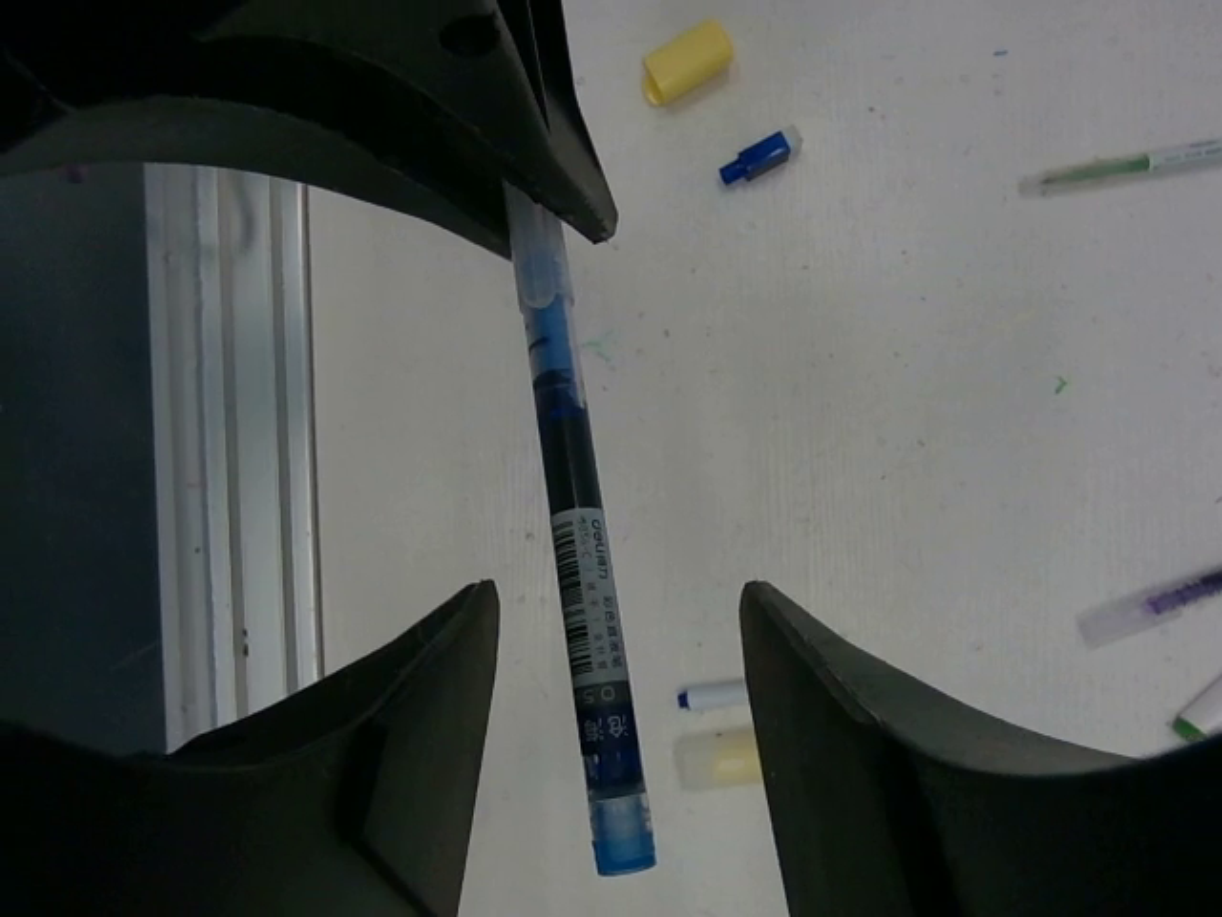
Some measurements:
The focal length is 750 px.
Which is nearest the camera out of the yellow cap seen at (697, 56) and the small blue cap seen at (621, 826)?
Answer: The small blue cap, by the look of it.
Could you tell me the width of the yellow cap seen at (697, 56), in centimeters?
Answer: Probably around 2.3 cm.
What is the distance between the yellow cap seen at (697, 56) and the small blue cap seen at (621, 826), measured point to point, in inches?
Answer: It comes to 13.6 in.
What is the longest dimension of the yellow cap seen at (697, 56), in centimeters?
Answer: Looks like 4.4 cm.
